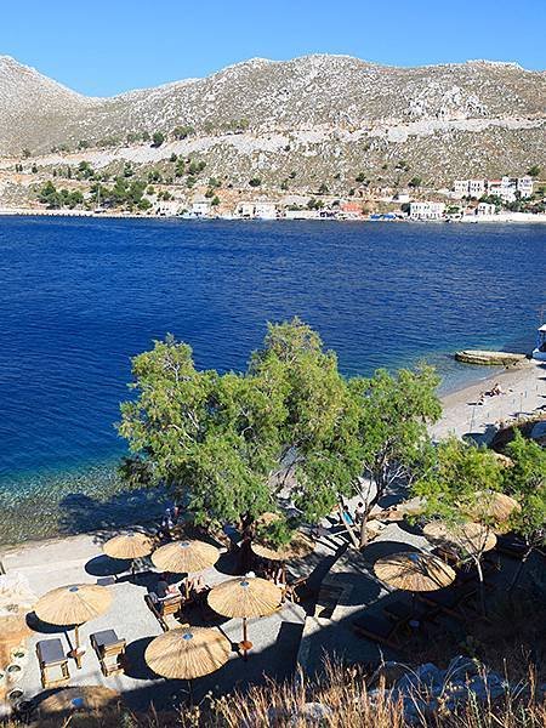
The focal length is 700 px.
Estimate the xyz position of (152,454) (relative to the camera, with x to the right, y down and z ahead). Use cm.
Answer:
(-325, 243, 1875)

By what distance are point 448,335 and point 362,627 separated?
44.4m

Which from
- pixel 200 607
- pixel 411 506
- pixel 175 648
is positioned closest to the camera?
pixel 175 648

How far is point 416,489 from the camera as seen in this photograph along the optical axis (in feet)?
49.7

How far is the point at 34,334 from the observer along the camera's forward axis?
55.2 metres

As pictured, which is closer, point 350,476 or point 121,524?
point 350,476

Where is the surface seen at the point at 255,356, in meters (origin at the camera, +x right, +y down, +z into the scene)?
(-0.54, -0.24, 21.47)

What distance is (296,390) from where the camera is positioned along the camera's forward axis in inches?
723

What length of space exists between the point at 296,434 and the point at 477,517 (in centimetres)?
497

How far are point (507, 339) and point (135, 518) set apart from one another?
1580 inches

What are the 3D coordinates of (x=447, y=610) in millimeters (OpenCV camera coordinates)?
(4013, 5691, 16062)

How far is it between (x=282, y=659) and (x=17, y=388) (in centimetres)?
2969

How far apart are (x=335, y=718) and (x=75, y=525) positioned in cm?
1980

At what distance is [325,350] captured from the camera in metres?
50.7

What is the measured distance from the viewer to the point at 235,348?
165 feet

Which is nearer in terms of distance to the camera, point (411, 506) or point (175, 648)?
point (175, 648)

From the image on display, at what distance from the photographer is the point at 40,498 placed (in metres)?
26.3

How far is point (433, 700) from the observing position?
7930mm

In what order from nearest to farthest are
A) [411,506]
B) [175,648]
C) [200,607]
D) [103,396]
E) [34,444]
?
[175,648], [200,607], [411,506], [34,444], [103,396]

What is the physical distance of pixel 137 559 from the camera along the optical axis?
2020cm

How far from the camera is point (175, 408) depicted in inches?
717

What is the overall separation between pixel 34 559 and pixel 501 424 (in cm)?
2083

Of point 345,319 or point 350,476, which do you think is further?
point 345,319
